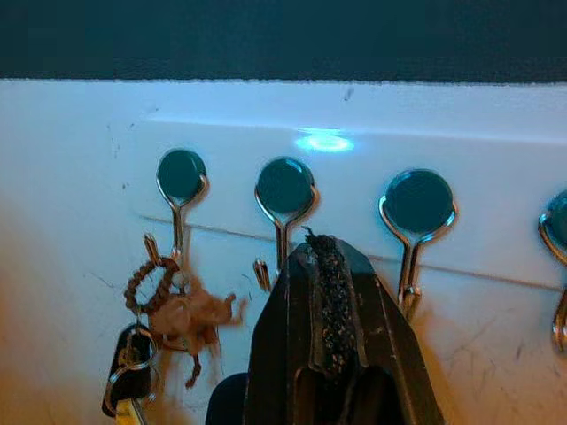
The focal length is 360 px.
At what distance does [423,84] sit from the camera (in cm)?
10.4

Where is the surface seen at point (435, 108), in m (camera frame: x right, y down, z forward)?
(0.043, -0.027, 0.102)

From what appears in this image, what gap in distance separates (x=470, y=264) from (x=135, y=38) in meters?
0.15

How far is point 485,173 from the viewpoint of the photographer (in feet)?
0.32

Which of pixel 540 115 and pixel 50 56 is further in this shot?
pixel 50 56

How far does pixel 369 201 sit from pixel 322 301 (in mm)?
41

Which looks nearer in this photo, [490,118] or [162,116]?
[490,118]

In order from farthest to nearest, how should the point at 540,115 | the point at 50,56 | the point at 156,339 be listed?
the point at 50,56 → the point at 156,339 → the point at 540,115

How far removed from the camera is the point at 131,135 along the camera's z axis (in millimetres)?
143

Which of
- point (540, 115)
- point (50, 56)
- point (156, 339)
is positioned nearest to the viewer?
point (540, 115)

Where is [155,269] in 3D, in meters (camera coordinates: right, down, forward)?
(-0.051, 0.026, 0.137)

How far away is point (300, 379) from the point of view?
6.3 centimetres

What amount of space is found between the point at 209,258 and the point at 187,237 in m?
0.01

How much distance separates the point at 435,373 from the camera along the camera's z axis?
0.10m

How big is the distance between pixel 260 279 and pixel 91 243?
80 mm

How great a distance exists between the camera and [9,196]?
0.17 metres

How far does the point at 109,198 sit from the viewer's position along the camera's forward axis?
14.7 cm

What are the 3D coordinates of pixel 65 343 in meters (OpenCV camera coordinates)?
(-0.098, 0.062, 0.155)

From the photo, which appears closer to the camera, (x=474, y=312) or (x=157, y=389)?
(x=474, y=312)

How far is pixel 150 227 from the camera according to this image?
138 millimetres

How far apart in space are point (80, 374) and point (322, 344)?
0.14 metres

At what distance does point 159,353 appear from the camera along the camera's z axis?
5.32 inches
